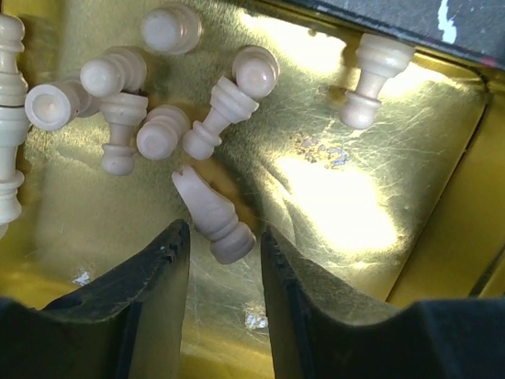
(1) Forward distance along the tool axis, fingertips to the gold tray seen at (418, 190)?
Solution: ~0.4 inches.
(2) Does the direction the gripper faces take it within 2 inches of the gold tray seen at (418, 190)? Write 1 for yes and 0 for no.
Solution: 0
